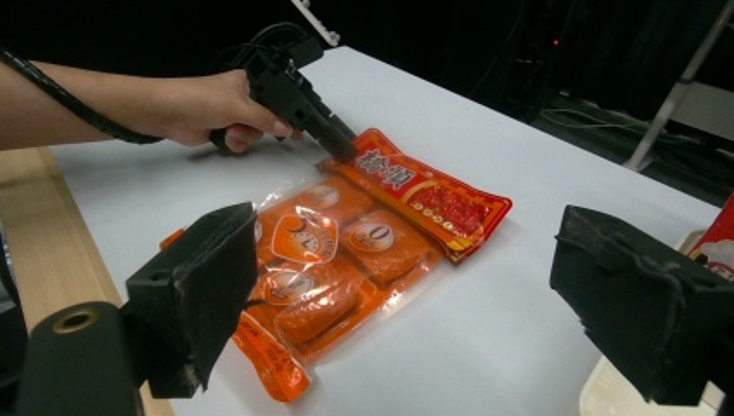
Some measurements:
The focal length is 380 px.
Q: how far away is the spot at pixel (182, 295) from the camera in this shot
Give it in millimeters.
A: Approx. 63 millimeters.
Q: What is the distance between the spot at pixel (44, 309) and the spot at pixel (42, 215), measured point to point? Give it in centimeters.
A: Approx. 12.2 centimeters.
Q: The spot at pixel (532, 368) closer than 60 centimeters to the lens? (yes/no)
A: Yes.
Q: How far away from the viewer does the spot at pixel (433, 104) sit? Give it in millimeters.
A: Approx. 546 millimeters.
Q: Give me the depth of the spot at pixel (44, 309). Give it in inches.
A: Approx. 11.4 inches.
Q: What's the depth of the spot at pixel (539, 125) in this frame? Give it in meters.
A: Approx. 1.865 meters.
